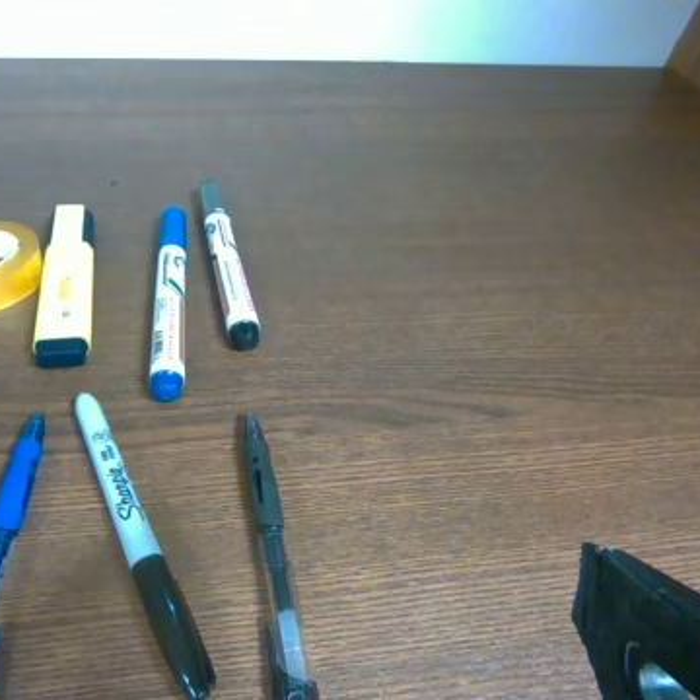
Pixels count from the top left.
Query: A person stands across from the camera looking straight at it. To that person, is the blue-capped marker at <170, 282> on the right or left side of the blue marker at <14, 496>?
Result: Left.
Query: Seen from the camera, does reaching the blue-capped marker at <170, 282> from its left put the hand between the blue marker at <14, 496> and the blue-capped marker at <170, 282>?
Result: Yes.
